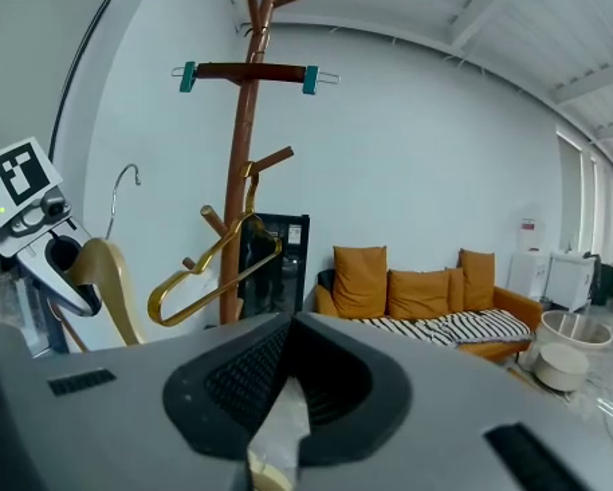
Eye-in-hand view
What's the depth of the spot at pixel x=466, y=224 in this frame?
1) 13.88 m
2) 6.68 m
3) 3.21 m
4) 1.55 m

4)

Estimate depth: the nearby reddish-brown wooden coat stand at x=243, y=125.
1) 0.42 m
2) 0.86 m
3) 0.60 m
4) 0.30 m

4)

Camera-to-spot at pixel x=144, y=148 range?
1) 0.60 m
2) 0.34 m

1)

